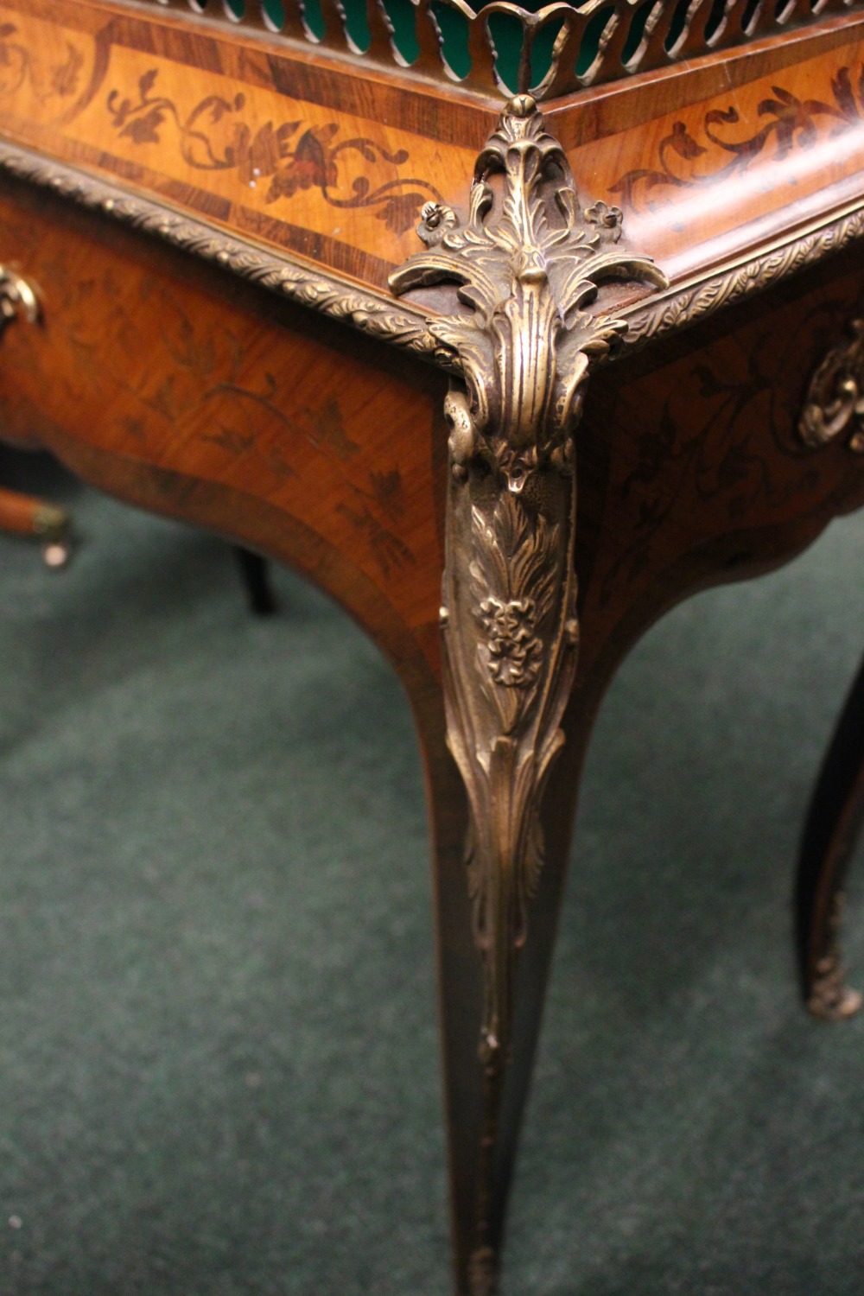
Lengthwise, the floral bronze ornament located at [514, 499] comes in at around 33.0 cm.
